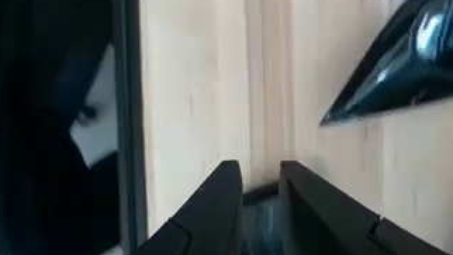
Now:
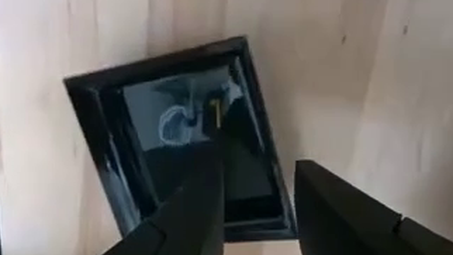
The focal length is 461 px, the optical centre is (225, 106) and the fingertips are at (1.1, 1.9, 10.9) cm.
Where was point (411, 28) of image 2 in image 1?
[399, 159]
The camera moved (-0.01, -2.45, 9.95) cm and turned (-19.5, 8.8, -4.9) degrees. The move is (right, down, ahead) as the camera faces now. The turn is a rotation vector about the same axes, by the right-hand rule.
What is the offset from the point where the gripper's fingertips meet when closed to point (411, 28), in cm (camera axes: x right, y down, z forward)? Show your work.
Same point in image 1: (399, 159)
Lens distortion: small
Corrected for the turn = (399, 159) rotated by (19.5, -8.8, 4.9) degrees = (325, 13)
Shift in x = 325 - 411 = -86 px
Pixels from centre = 325 - 225 = 100 px
Depth = (focal length × move right - pixels from centre × move ahead) / shift = (461 × (-0.01) - 100 × 9.95) / (-86) = (-4.61 - 995) / (-86) = -999.61 / (-86) = 11.6 cm
Right of the camera = (x - centre x) × depth / focal length = (411 - 225) × 11.6 / 461 = 4.7 cm
Down from the camera = (y - centre y) × depth / focal length = (28 - 106) × 11.6 / 461 = -2.0 cm
From the fingertips = (right, down, depth) - fingertips = (4.7, -2.0, 11.6) - (1.1, 1.9, 10.9) = (3.6, -3.9, 0.7) cm
Between the fingers? no
